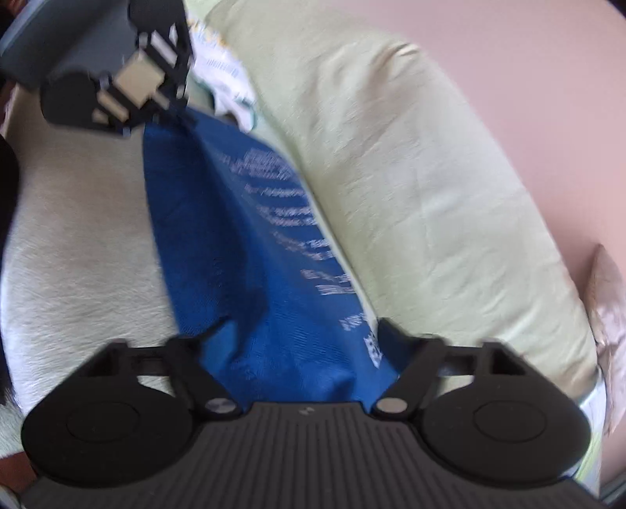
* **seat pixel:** <78, 254>
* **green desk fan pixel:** Not found
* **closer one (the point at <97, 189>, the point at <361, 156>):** The point at <97, 189>
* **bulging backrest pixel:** <411, 195>
